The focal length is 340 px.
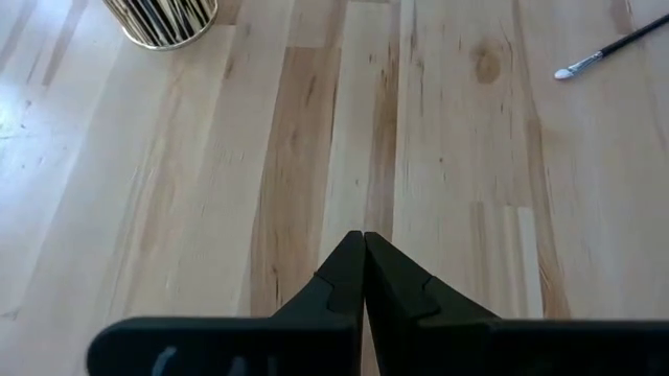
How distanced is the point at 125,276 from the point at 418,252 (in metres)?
0.18

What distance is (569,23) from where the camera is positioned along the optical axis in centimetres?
25.9

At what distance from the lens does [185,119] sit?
244 millimetres

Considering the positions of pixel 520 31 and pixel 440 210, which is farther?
pixel 520 31

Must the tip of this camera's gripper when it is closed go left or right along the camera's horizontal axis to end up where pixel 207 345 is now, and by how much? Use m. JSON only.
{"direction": "left", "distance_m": 0.023}

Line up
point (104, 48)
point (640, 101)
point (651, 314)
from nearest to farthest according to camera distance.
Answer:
point (651, 314), point (640, 101), point (104, 48)

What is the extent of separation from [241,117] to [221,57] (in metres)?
0.06

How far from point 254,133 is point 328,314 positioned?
198 millimetres

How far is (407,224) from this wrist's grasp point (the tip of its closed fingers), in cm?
10.6

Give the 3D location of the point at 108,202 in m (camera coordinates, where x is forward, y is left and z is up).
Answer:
(0.224, 0.153, -0.007)

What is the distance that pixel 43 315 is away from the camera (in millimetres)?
200

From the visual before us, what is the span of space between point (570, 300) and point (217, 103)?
0.853ft

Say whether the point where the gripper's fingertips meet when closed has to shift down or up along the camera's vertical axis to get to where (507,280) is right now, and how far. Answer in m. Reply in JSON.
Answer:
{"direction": "down", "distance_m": 0.033}

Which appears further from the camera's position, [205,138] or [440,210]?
[205,138]

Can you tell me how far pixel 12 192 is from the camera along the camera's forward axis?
0.23 metres

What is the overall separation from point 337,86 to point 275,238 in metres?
0.12

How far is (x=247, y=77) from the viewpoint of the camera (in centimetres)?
25.4

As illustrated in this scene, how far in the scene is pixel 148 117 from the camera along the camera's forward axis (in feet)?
0.81

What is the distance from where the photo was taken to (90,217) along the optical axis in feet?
0.72

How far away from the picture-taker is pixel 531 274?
0.646 ft

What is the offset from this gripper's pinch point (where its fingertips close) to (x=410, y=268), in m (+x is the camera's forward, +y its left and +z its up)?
(-0.031, -0.007, 0.001)

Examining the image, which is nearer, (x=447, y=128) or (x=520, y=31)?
(x=447, y=128)

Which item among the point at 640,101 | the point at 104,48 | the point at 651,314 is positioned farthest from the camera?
the point at 104,48

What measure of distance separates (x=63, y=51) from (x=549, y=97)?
37.6 centimetres

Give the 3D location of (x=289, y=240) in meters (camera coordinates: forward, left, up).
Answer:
(0.210, 0.030, -0.031)

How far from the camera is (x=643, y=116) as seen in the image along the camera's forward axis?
22.9 centimetres

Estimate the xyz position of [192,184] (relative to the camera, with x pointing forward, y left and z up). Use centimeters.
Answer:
(22.6, 9.6, 0.5)
